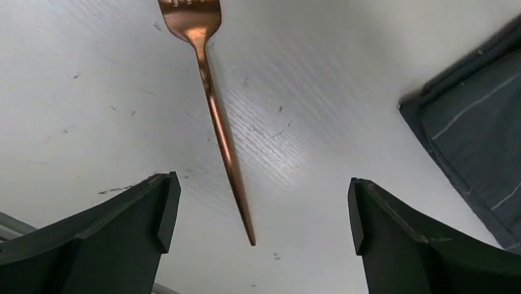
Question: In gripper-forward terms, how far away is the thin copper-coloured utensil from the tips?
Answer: about 0.071 m

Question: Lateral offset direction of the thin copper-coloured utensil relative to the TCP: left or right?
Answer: left

